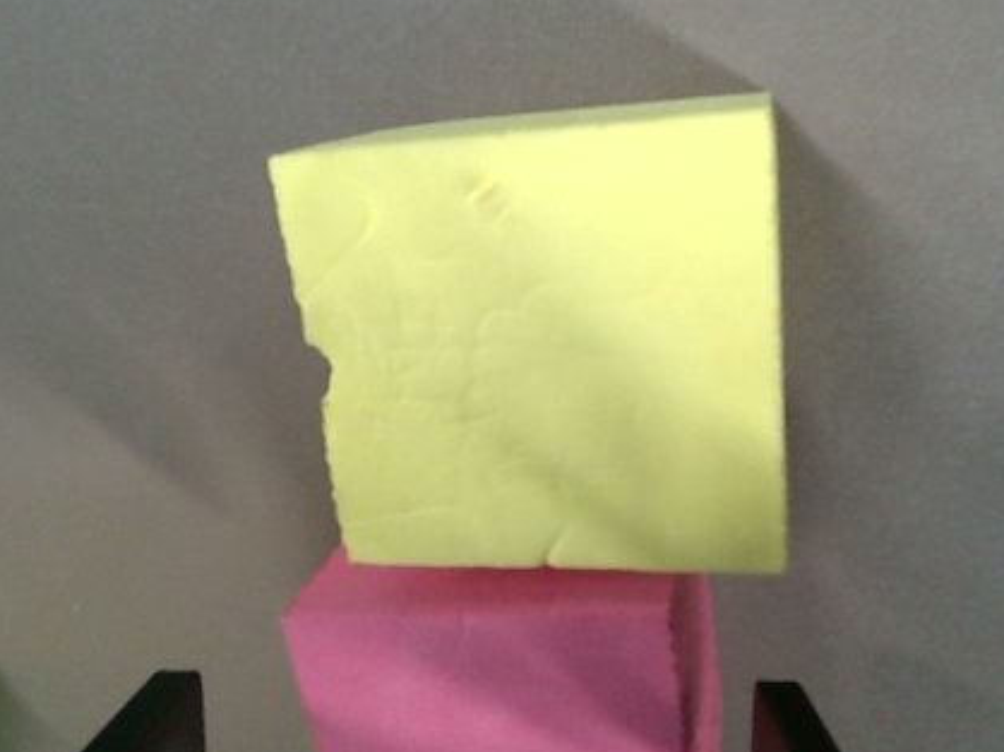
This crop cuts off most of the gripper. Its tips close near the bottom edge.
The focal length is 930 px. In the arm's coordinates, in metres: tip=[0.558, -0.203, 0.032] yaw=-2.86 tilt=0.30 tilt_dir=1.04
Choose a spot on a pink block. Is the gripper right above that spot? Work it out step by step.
Pink block: at (517, 724)
Spot straight below the gripper: (479, 727)
Error right in the image ≈ 0.013 m
Error up in the image ≈ 0.019 m
Image right, in the arm's axes = (cos(yaw), sin(yaw)) = (cos(-2.86), sin(-2.86)) = (-0.961, -0.278)
Image up, in the arm's axes = (-sin(yaw), cos(yaw)) = (0.278, -0.961)
Move = error right × image right + error up × image up = 0.013 × (-0.961, -0.278) + 0.019 × (0.278, -0.961) = (-0.007, -0.022) m
Target = tip + move = (0.558, -0.203) + (-0.007, -0.022) = (0.551, -0.225) m
Distance to move = √((-0.007)² + (-0.022)²) = 0.023 m
Lined up (within 0.02 m)? 0.023 ≥ 0.02, so no
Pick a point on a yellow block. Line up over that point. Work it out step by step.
Yellow block: at (539, 299)
Spot straight below the gripper: (479, 727)
Error right in the image ≈ 0.018 m
Error up in the image ≈ 0.082 m
Image right, in the arm's axes = (cos(yaw), sin(yaw)) = (cos(-2.86), sin(-2.86)) = (-0.961, -0.278)
Image up, in the arm's axes = (-sin(yaw), cos(yaw)) = (0.278, -0.961)
Move = error right × image right + error up × image up = 0.018 × (-0.961, -0.278) + 0.082 × (0.278, -0.961) = (0.005, -0.084) m
Target = tip + move = (0.558, -0.203) + (0.005, -0.084) = (0.563, -0.287) m
Distance to move = √(0.005² + (-0.084)²) = 0.084 m
Lined up to begin with (within 0.02 m)? 0.084 ≥ 0.02, so no
